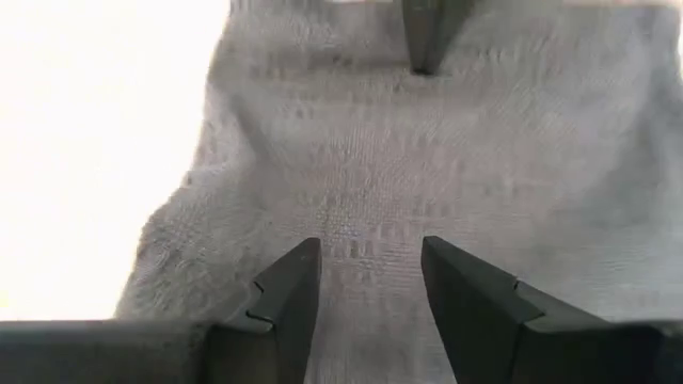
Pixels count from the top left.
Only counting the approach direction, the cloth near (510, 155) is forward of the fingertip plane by 6.6cm.
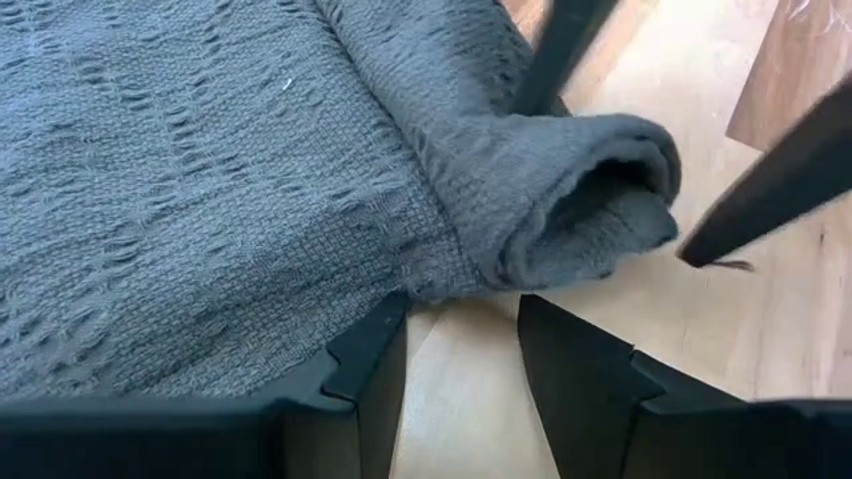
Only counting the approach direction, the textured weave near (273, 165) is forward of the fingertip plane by 2.8cm.
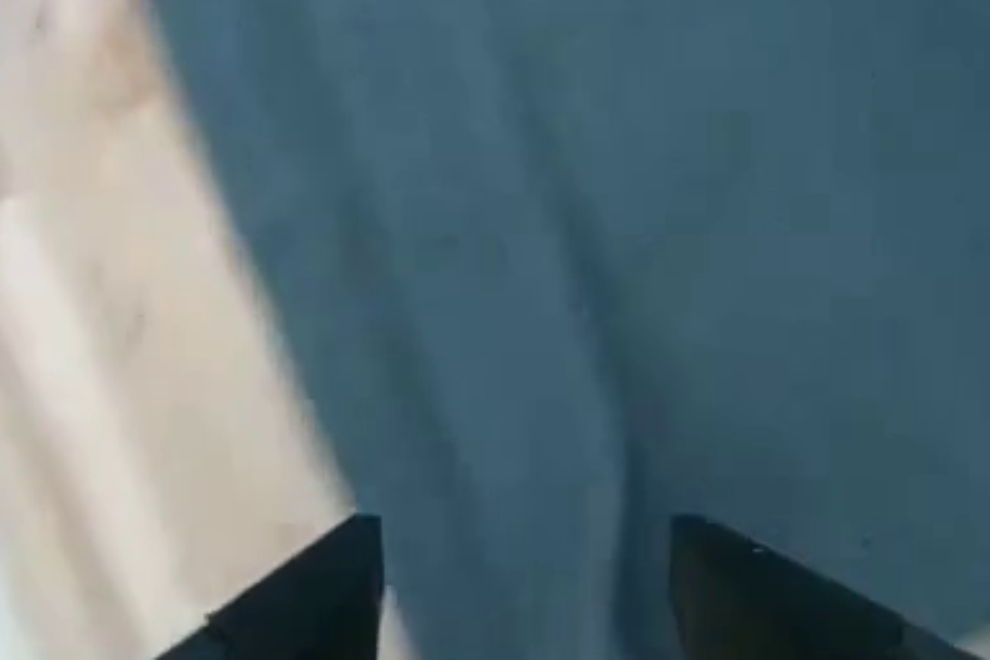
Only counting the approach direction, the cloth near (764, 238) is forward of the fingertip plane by 11.8cm.
